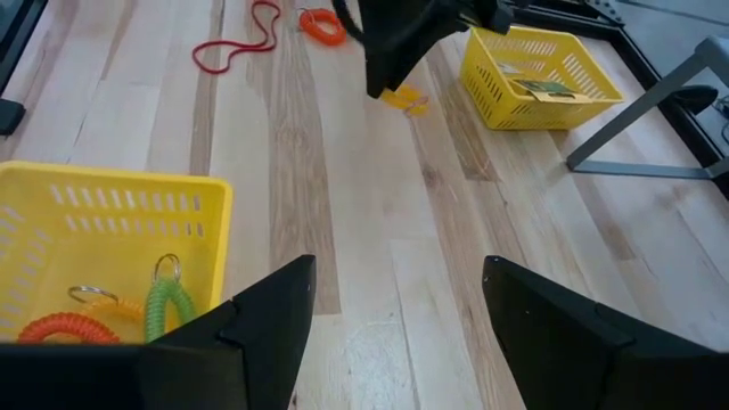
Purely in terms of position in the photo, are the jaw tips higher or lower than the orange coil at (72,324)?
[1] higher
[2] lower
1

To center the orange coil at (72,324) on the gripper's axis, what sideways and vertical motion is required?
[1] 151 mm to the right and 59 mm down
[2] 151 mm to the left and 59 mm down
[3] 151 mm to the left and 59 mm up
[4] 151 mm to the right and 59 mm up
2

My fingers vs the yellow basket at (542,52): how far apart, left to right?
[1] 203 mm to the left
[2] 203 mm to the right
2

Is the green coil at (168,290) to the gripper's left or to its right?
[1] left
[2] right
1

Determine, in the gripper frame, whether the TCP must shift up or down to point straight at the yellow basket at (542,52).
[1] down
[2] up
2

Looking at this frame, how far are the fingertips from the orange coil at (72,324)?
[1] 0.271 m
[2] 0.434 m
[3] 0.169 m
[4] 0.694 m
3

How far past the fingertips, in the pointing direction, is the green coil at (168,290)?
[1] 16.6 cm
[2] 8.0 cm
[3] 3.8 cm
2

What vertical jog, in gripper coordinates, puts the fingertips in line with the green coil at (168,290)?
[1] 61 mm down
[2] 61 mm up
1

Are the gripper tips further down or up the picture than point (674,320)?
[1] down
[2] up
2

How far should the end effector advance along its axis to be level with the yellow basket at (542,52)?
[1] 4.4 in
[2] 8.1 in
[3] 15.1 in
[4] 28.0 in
3

